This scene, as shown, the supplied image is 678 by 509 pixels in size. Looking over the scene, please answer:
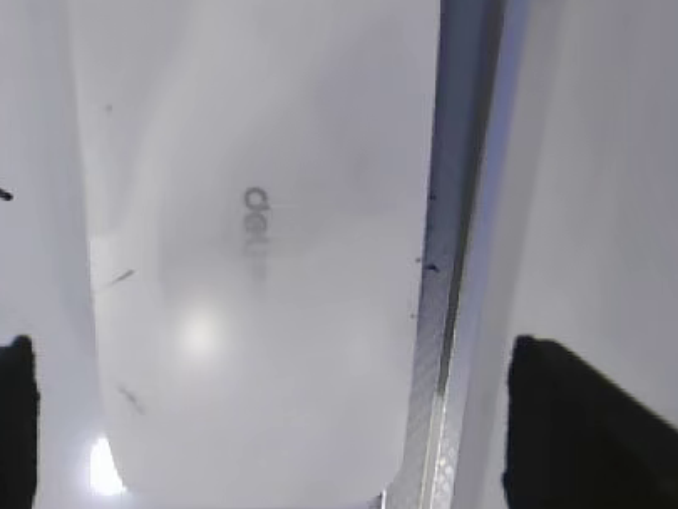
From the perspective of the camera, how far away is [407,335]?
0.165 metres

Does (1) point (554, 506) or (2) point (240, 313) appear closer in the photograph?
(1) point (554, 506)

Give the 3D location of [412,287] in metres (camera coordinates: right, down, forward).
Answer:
(0.014, 0.006, 0.161)

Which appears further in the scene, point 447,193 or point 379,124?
point 447,193

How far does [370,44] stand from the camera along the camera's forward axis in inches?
5.50

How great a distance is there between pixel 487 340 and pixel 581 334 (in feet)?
0.074

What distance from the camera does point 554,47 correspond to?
17.6 centimetres

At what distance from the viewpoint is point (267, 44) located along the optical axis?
138 millimetres

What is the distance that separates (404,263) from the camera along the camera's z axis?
0.521 feet

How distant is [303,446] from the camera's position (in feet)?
0.573

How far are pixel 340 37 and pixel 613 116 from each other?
7.5 centimetres

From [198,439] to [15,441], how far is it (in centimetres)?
7.6

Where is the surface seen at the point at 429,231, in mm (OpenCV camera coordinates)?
(20, -5, 187)

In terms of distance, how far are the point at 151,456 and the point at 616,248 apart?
4.55 inches

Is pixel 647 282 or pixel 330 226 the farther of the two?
pixel 647 282

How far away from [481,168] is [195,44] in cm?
7.5

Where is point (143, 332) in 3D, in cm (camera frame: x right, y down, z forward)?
(-3.9, 1.5, 16.0)

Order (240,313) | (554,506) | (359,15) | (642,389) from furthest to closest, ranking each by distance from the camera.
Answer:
(642,389)
(240,313)
(359,15)
(554,506)

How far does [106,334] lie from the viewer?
15.9 centimetres

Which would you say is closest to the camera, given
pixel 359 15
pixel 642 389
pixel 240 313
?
pixel 359 15

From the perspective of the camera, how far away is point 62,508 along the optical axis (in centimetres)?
20.9

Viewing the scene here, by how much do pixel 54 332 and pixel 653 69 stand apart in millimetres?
146

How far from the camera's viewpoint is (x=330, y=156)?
0.148 meters
